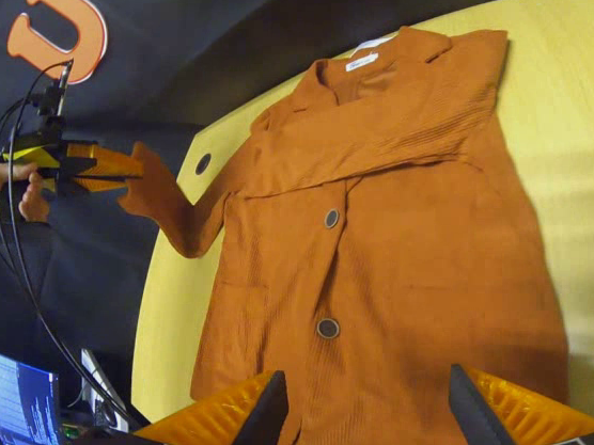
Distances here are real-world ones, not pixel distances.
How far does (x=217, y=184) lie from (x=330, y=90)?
272 millimetres

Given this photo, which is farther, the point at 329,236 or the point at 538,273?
the point at 329,236

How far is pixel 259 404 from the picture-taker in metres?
0.113

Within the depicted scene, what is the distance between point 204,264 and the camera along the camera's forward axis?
543mm

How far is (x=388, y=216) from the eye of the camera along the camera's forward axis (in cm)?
31.3

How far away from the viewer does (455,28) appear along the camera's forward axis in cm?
36.6

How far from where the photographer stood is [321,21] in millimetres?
441

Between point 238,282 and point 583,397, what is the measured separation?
40.1 centimetres

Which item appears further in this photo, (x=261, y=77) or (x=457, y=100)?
(x=261, y=77)

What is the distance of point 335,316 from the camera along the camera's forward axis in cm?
30.7

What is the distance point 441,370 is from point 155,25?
62.8 centimetres

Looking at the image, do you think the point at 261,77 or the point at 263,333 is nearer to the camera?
the point at 263,333

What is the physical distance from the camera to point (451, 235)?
0.258m

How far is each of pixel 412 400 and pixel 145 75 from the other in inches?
27.35

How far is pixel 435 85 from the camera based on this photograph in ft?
1.039

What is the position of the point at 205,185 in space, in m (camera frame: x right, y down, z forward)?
(-0.186, -0.084, 0.673)

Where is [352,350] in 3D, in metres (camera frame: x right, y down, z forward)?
(0.044, 0.128, 0.279)

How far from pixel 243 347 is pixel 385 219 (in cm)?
23.9

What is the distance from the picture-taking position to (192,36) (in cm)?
46.3

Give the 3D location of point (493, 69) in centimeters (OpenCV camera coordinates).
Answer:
(18.4, -17.5, 26.6)

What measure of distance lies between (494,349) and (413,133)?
0.766 ft

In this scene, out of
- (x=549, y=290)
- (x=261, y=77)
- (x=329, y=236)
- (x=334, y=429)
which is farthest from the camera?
(x=261, y=77)

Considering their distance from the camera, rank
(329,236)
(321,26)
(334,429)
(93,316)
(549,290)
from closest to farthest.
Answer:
(549,290) → (334,429) → (329,236) → (321,26) → (93,316)
